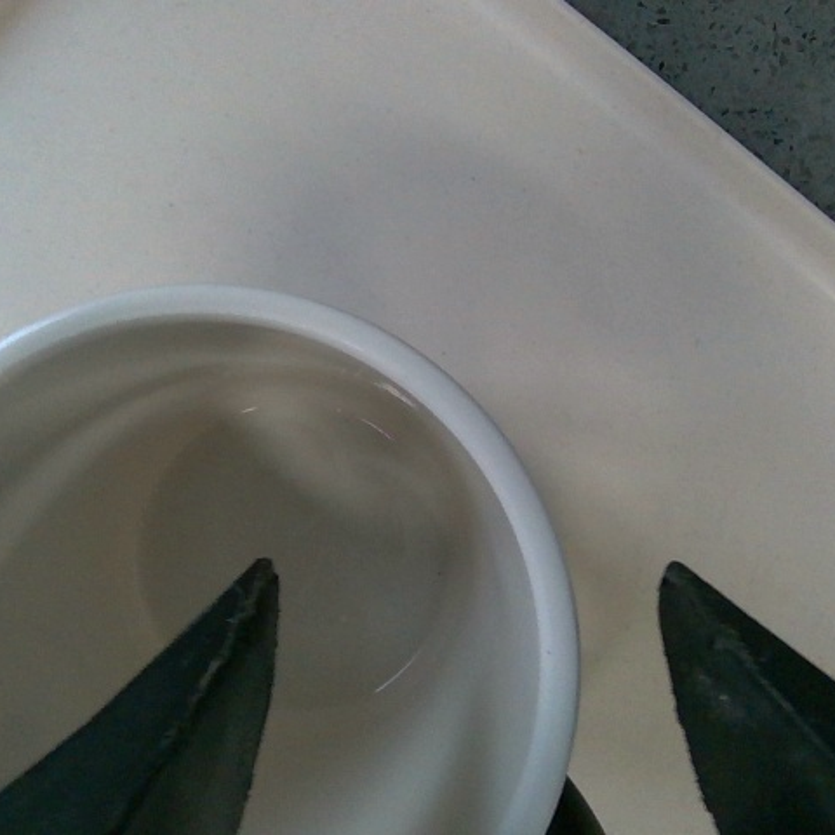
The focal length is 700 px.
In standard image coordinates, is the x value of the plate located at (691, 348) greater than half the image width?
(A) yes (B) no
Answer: (A) yes
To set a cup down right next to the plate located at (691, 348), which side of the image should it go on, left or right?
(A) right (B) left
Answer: (A) right
